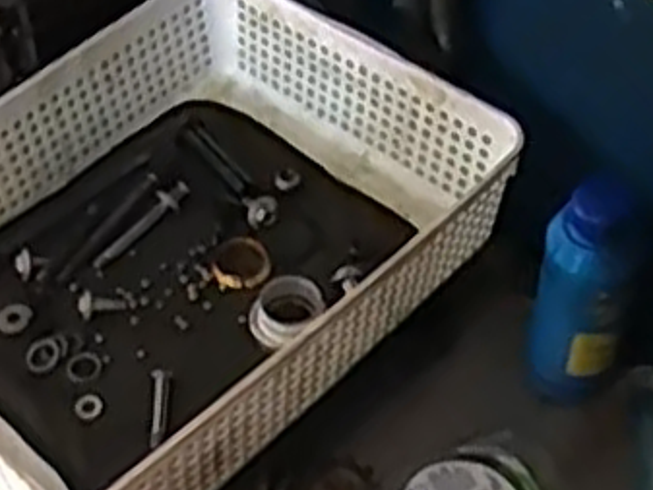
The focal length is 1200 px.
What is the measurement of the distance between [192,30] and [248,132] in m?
0.075

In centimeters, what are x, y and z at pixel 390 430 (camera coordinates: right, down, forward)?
(3.6, 10.7, 70.4)

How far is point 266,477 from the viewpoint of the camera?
2.121 ft

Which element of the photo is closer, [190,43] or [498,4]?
[498,4]

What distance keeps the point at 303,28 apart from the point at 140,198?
142mm

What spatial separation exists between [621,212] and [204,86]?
0.309 metres

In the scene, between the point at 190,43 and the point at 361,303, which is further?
the point at 190,43

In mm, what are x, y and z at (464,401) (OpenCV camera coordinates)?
(80, 92, 723)

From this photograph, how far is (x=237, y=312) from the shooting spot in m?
0.672

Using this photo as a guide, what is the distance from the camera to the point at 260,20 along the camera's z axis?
752 mm

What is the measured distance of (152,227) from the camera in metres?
0.709

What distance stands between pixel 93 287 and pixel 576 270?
26.5cm

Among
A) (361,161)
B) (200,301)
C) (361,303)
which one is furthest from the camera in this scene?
(361,161)

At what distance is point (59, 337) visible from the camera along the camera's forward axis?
661 mm

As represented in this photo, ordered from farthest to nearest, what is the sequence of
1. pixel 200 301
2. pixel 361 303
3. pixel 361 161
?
pixel 361 161 → pixel 200 301 → pixel 361 303

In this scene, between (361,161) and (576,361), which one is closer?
(576,361)

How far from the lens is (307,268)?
0.697 meters

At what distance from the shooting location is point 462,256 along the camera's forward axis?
690mm

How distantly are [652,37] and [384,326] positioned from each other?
0.196m

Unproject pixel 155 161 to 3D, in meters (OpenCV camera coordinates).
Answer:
(-0.105, -0.052, 0.738)

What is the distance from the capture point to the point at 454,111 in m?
0.689

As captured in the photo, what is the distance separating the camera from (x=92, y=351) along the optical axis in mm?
659

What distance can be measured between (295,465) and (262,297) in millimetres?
95
